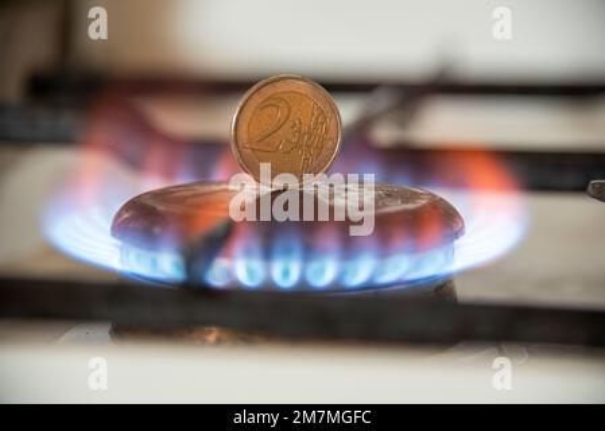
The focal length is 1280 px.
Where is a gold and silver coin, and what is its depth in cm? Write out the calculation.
Pixel: (286, 128)
Edge pixels: (231, 136), (340, 121)
Size in pixels = √((340 - 231)² + (136 - 121)²) = 110 px
Real size ≈ 2.7 cm
Depth = focal length · real size / size in pixels = 1280 · 2.7 / 110 = 31.4 cm
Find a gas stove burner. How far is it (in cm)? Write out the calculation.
Pixel: (287, 247)
Edge pixels: (112, 233), (452, 247)
Size in pixels = √((452 - 112)² + (247 - 233)²) = 340 px
Real size ≈ 7.4 cm
Depth = focal length · real size / size in pixels = 1280 · 7.4 / 340 = 27.9 cm
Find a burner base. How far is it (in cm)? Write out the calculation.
Pixel: (247, 338)
Edge pixels: (112, 338), (454, 290)
Size in pixels = √((454 - 112)² + (338 - 290)²) = 345 px
Real size ≈ 7.8 cm
Depth = focal length · real size / size in pixels = 1280 · 7.8 / 345 = 28.9 cm
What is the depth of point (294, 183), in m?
0.306
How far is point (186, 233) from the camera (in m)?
0.278
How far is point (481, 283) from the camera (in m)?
0.377
